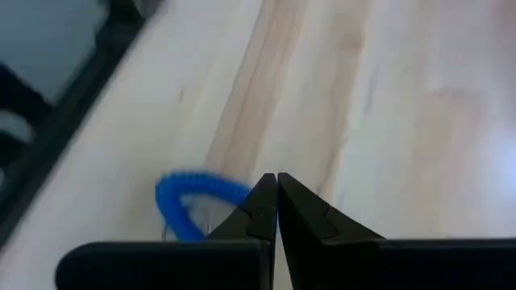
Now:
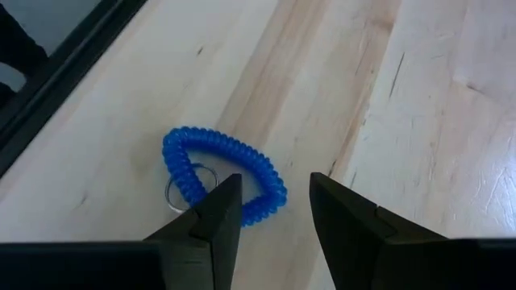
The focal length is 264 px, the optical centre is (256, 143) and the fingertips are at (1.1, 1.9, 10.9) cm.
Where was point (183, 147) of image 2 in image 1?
[174, 191]
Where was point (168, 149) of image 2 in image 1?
[161, 195]
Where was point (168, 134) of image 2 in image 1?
[159, 183]
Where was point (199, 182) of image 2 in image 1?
[192, 223]
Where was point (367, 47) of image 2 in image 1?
[339, 68]
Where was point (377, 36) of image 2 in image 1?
[348, 56]
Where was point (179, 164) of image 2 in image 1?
[172, 209]
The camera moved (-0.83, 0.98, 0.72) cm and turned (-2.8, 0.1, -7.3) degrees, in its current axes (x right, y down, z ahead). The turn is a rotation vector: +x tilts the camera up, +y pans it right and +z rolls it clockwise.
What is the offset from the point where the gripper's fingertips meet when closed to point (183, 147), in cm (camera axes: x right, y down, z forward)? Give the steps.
Same point in image 1: (174, 191)
Lens distortion: small
Corrected for the turn = (174, 191) rotated by (2.8, -0.1, 7.3) degrees = (169, 167)
Shift in y = 167 - 147 = 20 px
Pixels from centre = 167 - 143 = 24 px
Depth = (focal length * move down - pixels from centre * move ahead) / shift = (264 * 0.98 - 24 * 0.72) / 20 = (258.72 - 17.28) / 20 = 241.44 / 20 = 12.1 cm
Right of the camera = (x - centre x) * depth / focal length = (183 - 256) * 12.1 / 264 = -3.3 cm
Down from the camera = (y - centre y) * depth / focal length = (147 - 143) * 12.1 / 264 = 0.2 cm
Offset = (right, down, depth) - fingertips = (-3.3, 0.2, 12.1) - (1.1, 1.9, 10.9) = (-4.4, -1.7, 1.2) cm
Between the fingers? no
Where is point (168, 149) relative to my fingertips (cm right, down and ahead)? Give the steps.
Same point in image 1: (161, 195)
Lens distortion: small
Corrected for the turn = (161, 195) rotated by (2.8, -0.1, 7.3) degrees = (156, 169)
Shift in y = 169 - 149 = 20 px
Pixels from centre = 169 - 143 = 26 px
Depth = (focal length * move down - pixels from centre * move ahead) / shift = (264 * 0.98 - 26 * 0.72) / 20 = (258.72 - 18.72) / 20 = 240 / 20 = 12.0 cm
Right of the camera = (x - centre x) * depth / focal length = (168 - 256) * 12.0 / 264 = -4.0 cm
Down from the camera = (y - centre y) * depth / focal length = (149 - 143) * 12.0 / 264 = 0.3 cm
Offset = (right, down, depth) - fingertips = (-4.0, 0.3, 12.0) - (1.1, 1.9, 10.9) = (-5.1, -1.6, 1.1) cm
Between the fingers? no
